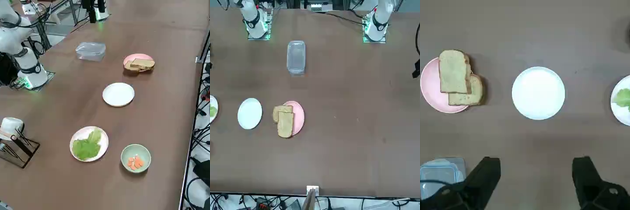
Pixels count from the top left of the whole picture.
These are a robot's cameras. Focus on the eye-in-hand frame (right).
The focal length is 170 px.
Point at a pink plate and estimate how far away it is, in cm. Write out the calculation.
Location: (431, 89)
Edge pixels: (424, 67), (453, 113)
Size in pixels = sqrt((453 - 424)**2 + (113 - 67)**2) = 54 px
True size ~ 18.4 cm
Distance = focal length * true size / size in pixels = 170 * 18.4 / 54 = 57.9 cm
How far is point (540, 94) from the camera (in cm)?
60.4
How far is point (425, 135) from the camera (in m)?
0.645
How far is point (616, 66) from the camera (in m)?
0.591
